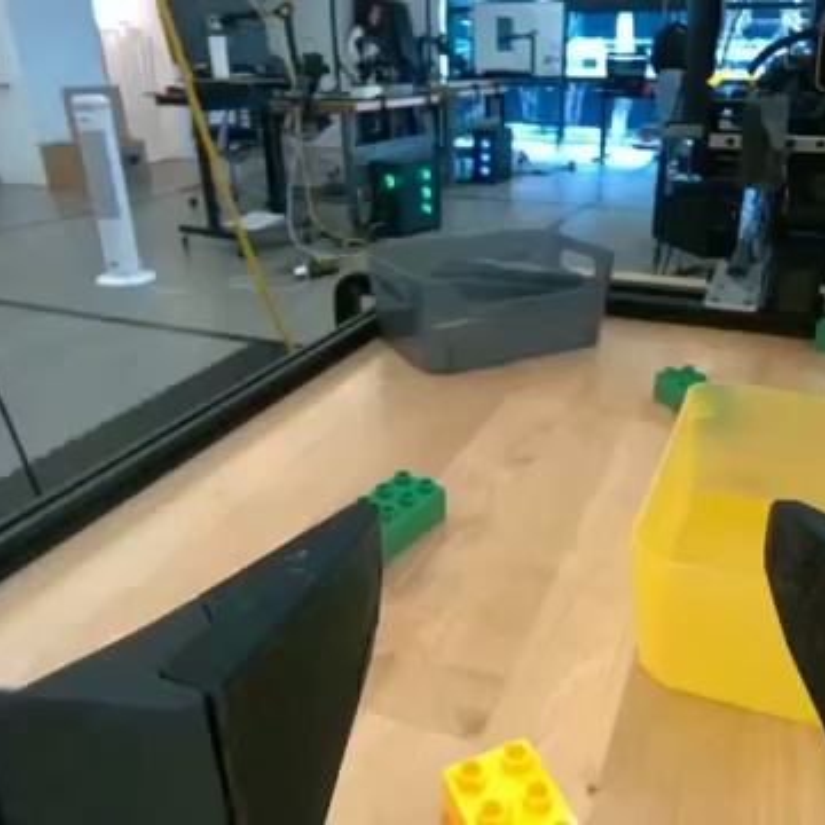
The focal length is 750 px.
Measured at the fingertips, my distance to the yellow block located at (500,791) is 0.154 m.
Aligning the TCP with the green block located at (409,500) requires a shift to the left.
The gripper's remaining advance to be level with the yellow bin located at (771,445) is 0.288 m.
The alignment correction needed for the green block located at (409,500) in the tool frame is 0.064 m to the left and 0.118 m down.
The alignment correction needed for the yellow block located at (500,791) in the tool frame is 0.013 m to the left and 0.131 m down.
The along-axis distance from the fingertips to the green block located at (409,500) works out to 0.256 m.
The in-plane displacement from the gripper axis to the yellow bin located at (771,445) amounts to 0.135 m to the right and 0.099 m down.
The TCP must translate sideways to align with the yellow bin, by 0.135 m to the right.
